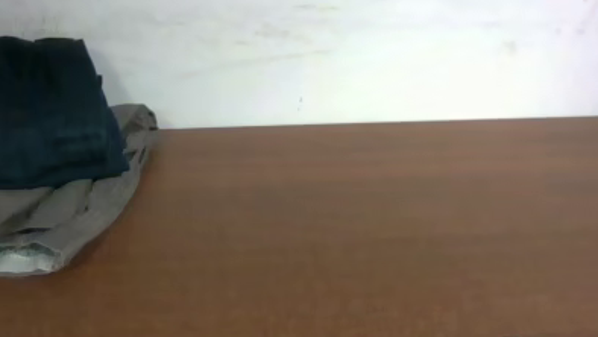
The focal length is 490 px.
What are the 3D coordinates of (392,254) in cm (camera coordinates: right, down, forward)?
(7.6, 7.1, 40.8)

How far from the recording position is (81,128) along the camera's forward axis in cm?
41.6

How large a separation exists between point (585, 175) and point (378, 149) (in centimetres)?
22.0

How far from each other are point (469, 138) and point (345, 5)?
0.22 meters

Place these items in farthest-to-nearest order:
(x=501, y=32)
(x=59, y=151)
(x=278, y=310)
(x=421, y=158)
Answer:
1. (x=501, y=32)
2. (x=421, y=158)
3. (x=59, y=151)
4. (x=278, y=310)

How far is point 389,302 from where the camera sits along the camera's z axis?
0.36 metres

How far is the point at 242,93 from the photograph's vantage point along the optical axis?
0.60 meters

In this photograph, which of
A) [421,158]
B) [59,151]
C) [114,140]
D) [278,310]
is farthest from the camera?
[421,158]

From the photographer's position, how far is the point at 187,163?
0.53m

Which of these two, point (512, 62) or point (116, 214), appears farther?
point (512, 62)

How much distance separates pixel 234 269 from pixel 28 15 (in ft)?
1.23

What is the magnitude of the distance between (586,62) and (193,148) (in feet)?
1.71

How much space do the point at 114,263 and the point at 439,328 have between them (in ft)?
0.80

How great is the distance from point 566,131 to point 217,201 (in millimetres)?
473

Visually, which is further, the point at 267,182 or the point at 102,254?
the point at 267,182

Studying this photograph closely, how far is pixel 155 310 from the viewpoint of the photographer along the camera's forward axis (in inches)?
13.03

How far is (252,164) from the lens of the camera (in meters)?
0.53

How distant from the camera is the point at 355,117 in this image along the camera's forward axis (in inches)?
25.60

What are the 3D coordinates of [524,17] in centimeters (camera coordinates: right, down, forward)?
(27.3, -18.3, 63.2)

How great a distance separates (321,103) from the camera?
0.63m

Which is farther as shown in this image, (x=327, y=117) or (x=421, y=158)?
(x=327, y=117)

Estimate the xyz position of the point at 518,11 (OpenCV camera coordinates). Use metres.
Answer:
(0.263, -0.189, 0.627)

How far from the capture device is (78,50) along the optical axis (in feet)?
1.69
